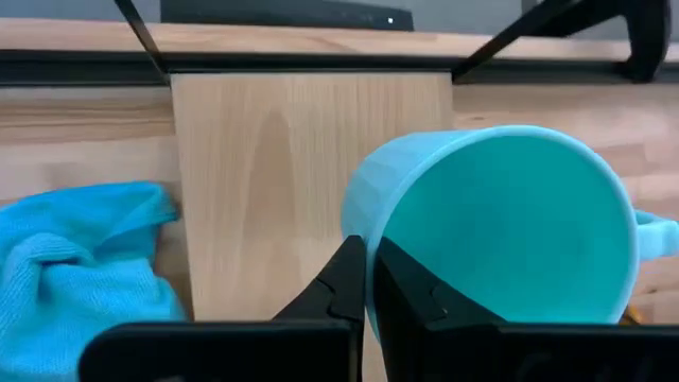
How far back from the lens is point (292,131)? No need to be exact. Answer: 9 inches
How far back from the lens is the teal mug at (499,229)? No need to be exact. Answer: 6 inches
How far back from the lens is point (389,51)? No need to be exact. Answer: 11 inches
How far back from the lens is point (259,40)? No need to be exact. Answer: 10 inches
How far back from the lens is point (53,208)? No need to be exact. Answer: 9 inches
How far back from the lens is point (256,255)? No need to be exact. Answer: 9 inches
